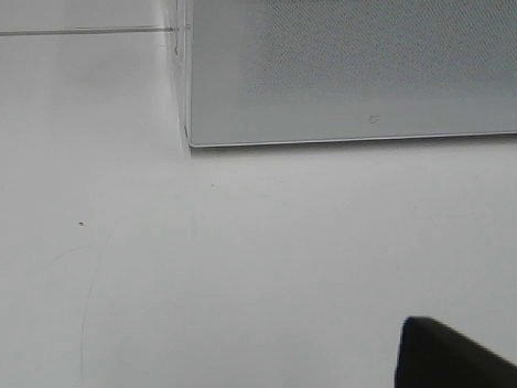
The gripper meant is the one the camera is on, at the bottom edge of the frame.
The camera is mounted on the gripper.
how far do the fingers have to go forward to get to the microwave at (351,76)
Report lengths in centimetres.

40.2 cm.

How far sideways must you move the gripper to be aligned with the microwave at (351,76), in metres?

Right: 0.155 m.

